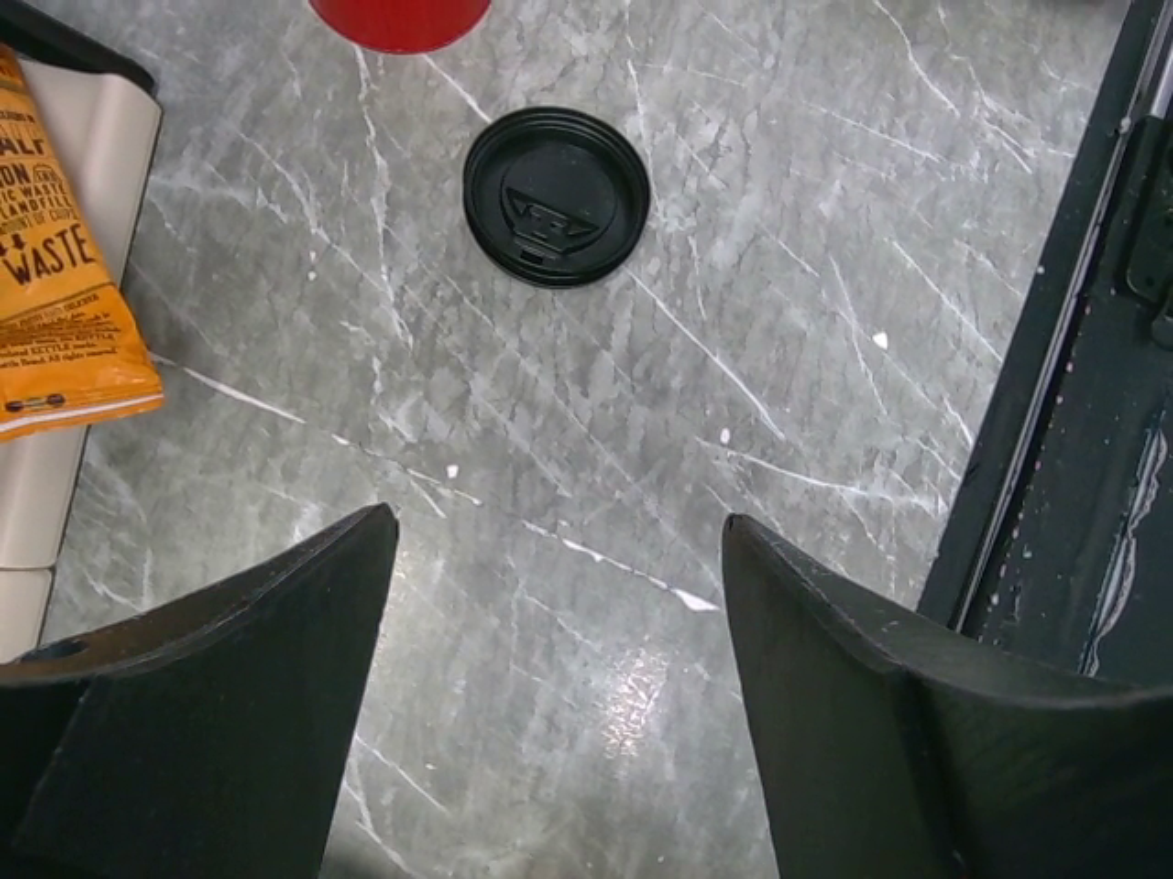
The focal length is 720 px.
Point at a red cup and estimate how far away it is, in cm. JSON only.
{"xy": [389, 26], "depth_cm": 36.1}
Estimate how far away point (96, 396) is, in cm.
28.9
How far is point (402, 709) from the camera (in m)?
0.345
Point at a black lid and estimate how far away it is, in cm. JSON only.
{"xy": [556, 184], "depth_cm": 36.4}
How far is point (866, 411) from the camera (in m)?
0.392
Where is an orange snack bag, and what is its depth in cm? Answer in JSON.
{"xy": [76, 361], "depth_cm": 28.4}
